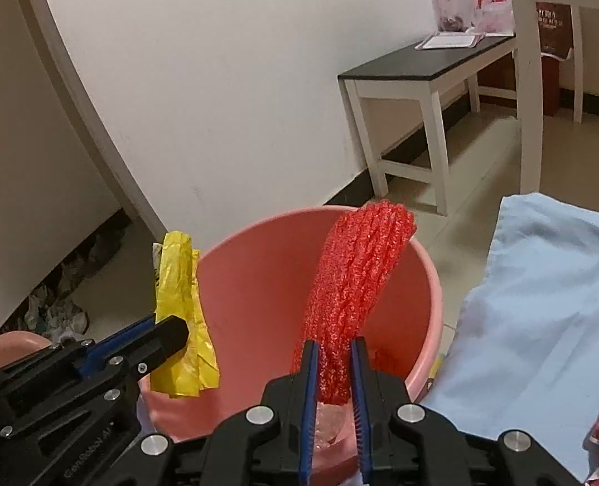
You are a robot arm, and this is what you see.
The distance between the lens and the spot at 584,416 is 123 millimeters.
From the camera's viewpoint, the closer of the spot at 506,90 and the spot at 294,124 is the spot at 294,124.
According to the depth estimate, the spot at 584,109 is 1173 millimeters from the camera.
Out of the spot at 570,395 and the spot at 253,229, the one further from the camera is the spot at 253,229.
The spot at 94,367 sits 131 millimeters from the camera.
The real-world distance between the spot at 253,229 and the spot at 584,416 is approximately 296 millimeters.
